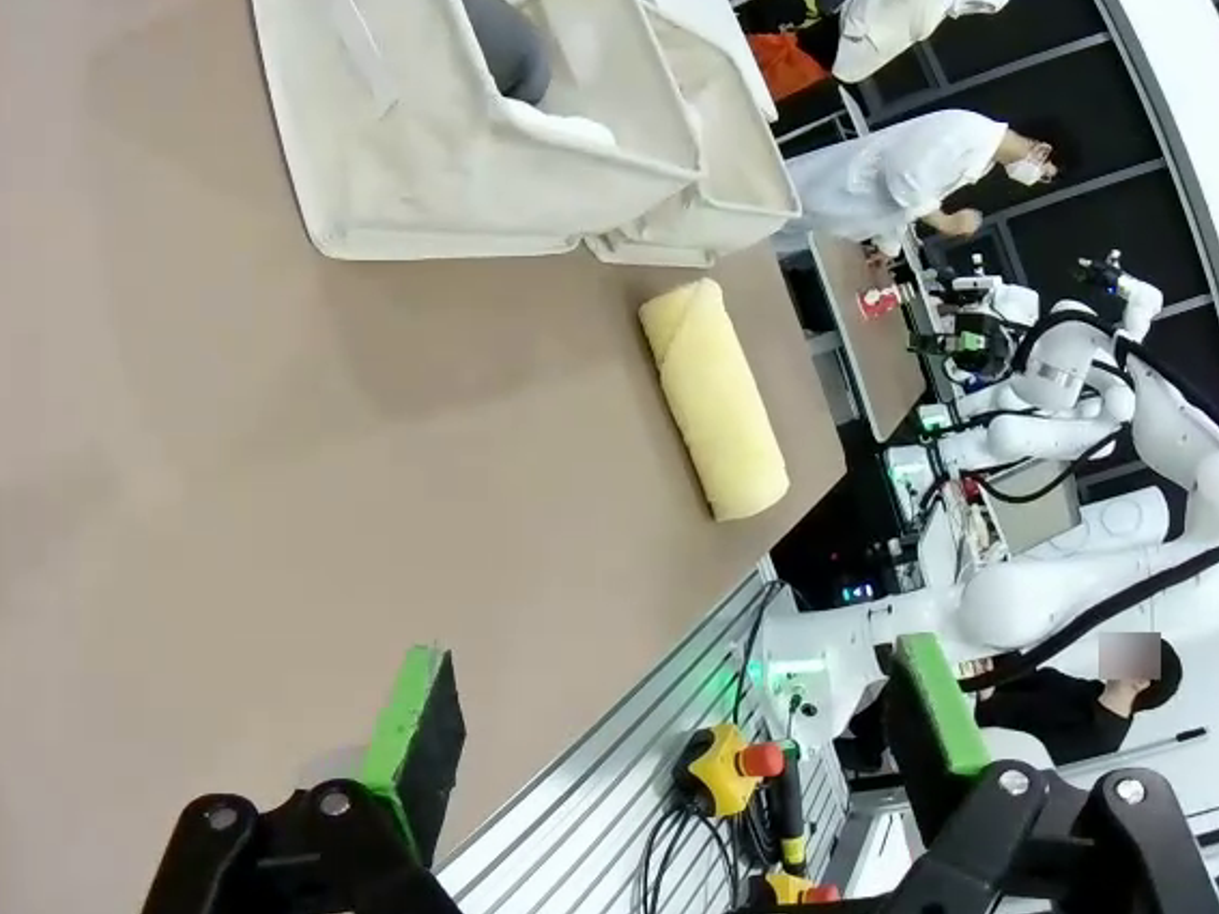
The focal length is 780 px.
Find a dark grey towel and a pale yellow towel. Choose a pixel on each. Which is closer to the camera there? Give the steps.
Dark grey towel: at (504, 35), depth ≈ 48.5 cm
Pale yellow towel: at (712, 396), depth ≈ 66.8 cm
Depths: 48.5 < 66.8
Closer to the camera: dark grey towel
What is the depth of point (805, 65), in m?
2.630
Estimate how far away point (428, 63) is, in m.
0.334
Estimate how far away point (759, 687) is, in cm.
100.4
